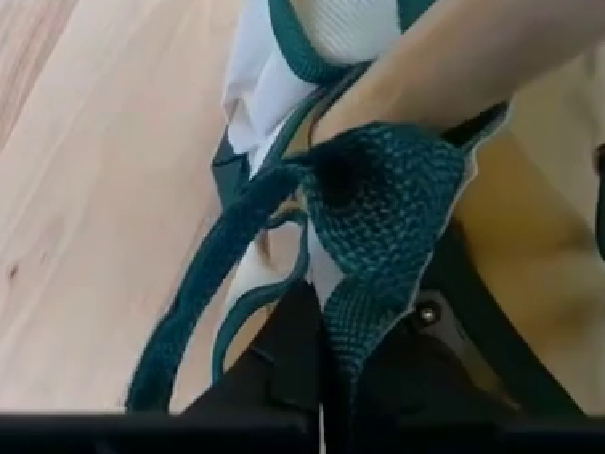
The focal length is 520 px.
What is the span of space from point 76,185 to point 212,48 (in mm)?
84

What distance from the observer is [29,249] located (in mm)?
217

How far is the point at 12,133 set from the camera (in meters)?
0.220

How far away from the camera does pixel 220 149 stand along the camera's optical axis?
8.53 inches

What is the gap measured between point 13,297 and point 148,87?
107 mm

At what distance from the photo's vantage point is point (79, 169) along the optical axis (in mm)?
220

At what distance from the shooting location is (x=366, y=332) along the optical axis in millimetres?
80

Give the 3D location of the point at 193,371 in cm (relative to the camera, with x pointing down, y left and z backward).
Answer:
(6.0, 4.6, -21.4)

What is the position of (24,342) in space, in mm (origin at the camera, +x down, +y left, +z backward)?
(49, 118, -213)

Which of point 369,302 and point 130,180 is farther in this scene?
point 130,180

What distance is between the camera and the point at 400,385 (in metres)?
0.066

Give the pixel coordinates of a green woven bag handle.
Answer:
(379, 222)

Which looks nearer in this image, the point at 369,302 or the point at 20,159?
the point at 369,302

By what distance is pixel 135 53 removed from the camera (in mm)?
224

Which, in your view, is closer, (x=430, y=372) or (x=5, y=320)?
(x=430, y=372)

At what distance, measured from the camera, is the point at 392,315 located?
0.265 feet

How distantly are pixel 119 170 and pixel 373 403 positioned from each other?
0.183 meters

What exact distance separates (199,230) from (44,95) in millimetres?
93
